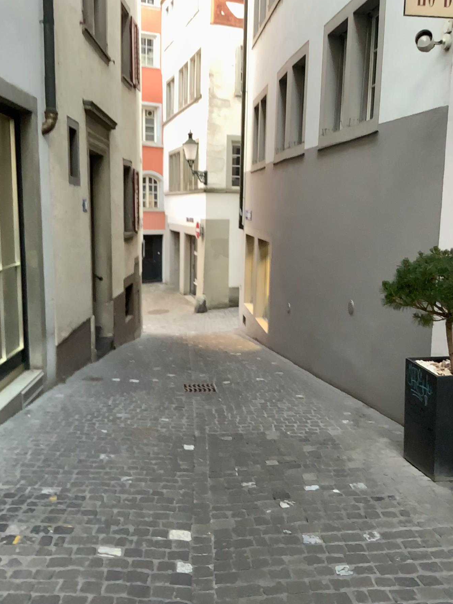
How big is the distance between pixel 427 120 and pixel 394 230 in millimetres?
929

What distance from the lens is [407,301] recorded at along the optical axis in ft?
11.6

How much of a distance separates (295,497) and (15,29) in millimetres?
4342

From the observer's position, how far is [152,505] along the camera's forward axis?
3050 mm

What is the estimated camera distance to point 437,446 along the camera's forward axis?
3467mm

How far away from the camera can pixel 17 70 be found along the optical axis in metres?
4.69

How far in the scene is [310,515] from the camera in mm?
2970

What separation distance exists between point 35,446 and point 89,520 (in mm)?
1237

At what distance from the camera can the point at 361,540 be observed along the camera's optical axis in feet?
8.87

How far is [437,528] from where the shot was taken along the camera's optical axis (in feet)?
9.32

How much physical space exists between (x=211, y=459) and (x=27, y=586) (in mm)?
1748

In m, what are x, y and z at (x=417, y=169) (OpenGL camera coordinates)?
(1.53, 1.07, -4.37)

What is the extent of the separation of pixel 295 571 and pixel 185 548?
527 mm

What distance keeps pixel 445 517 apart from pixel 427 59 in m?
3.17

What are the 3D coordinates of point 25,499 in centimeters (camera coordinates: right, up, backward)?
(-111, -109, -303)

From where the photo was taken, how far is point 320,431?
4.50 metres

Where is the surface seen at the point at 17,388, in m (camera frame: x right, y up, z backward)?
(-1.91, -0.79, -5.00)

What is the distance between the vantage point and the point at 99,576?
234 centimetres
